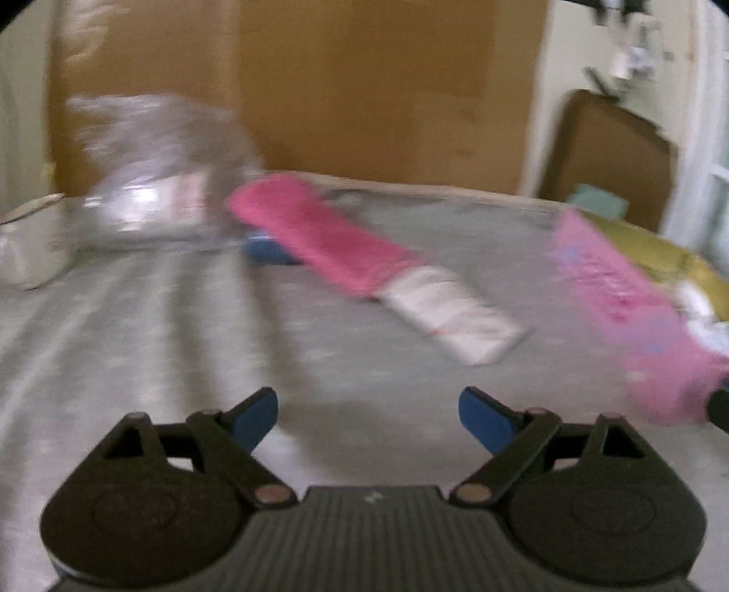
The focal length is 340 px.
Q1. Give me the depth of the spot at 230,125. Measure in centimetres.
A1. Roughly 33.0 cm

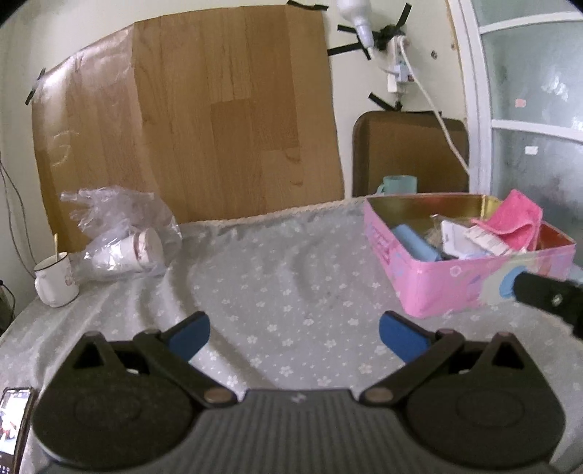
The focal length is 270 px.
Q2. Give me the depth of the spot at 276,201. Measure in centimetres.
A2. Roughly 58.6 cm

